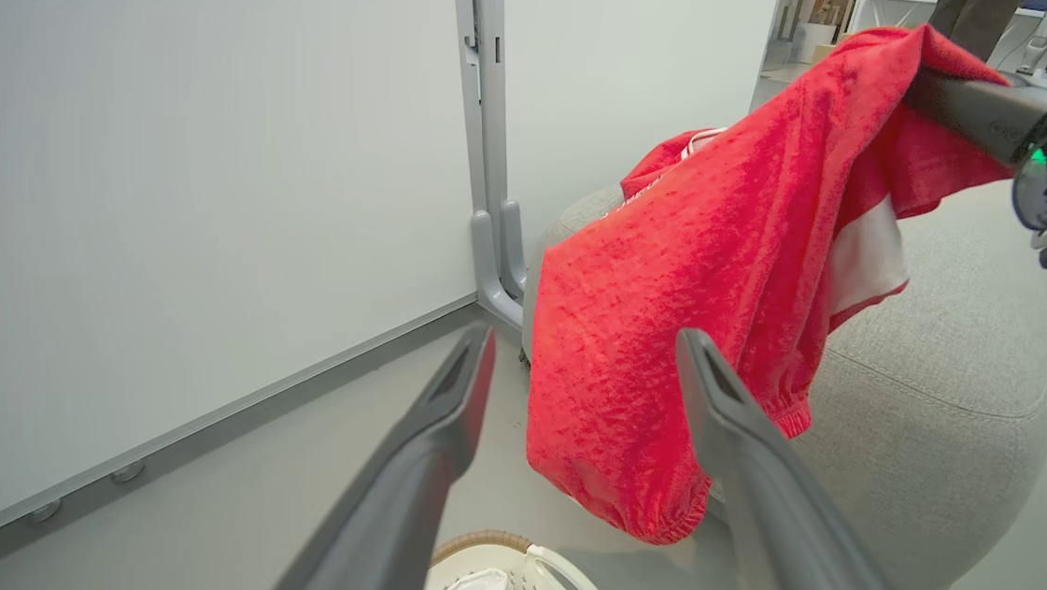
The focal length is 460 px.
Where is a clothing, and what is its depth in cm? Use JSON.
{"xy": [743, 251], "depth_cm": 20.8}
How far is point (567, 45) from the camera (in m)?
0.77
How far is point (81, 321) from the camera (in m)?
0.45
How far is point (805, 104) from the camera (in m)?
0.19
